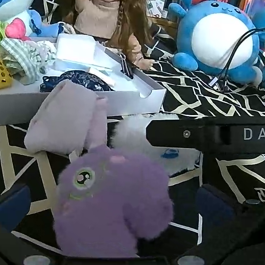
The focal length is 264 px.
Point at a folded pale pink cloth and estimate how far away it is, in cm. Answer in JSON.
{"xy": [64, 119], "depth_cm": 20.8}
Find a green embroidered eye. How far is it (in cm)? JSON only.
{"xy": [84, 178], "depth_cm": 15.7}
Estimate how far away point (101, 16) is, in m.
0.49
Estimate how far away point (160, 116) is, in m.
0.34
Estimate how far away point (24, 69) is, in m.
0.31
